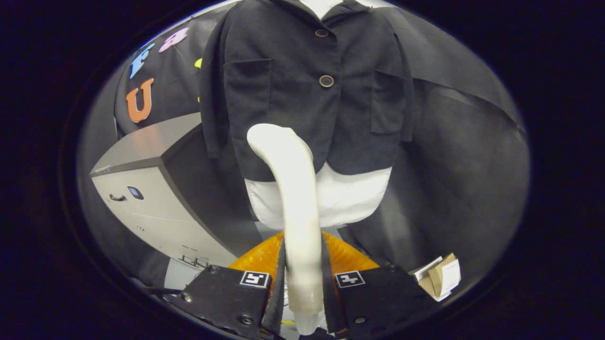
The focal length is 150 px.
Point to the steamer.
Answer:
(296, 199)

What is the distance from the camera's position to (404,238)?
53.3cm

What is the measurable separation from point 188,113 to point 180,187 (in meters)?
0.649

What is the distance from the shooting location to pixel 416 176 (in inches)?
20.12

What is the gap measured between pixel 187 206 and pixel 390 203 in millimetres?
763

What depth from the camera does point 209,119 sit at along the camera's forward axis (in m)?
0.236

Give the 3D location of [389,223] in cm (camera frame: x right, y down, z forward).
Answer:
(40.4, 28.2, 62.5)

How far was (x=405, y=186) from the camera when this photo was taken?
1.891 feet

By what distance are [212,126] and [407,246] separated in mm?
863

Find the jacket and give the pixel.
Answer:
[302, 85]

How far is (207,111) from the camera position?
0.226 metres

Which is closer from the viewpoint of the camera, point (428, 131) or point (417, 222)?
point (428, 131)

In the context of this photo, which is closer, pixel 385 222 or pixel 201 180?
pixel 201 180

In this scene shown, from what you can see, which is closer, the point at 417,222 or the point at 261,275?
the point at 261,275

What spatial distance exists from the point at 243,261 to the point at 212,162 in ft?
1.053

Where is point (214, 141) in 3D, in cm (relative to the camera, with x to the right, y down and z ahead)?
(-19.0, -7.3, 26.6)

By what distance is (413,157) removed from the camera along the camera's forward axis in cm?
50.8

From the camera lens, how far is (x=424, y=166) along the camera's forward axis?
46.6 centimetres

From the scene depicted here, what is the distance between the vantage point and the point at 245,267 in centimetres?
7.3
